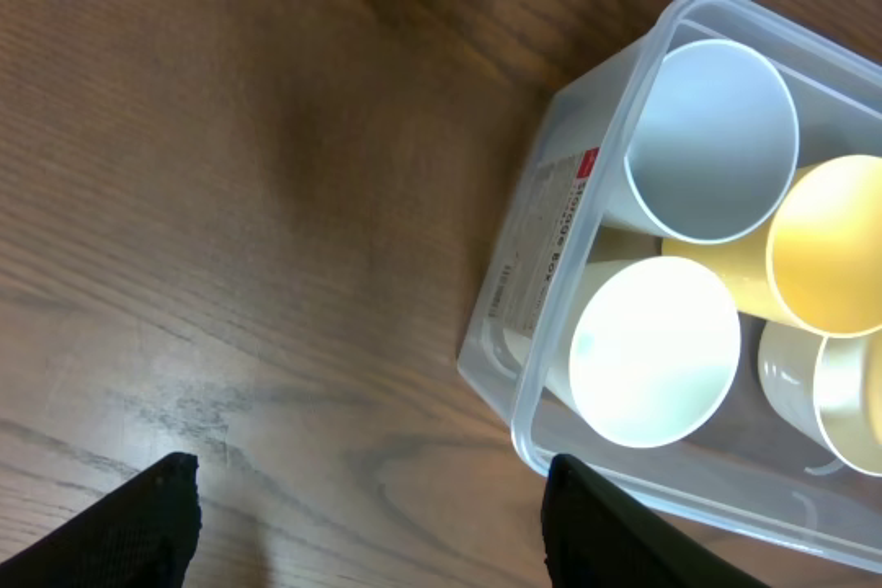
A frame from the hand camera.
The lateral offset of the pale white cup at pixel (647, 351) from the gripper fingertips is 11.5 cm to the right.
The camera is separated from the pale white cup at pixel (647, 351) by 21.3 cm.
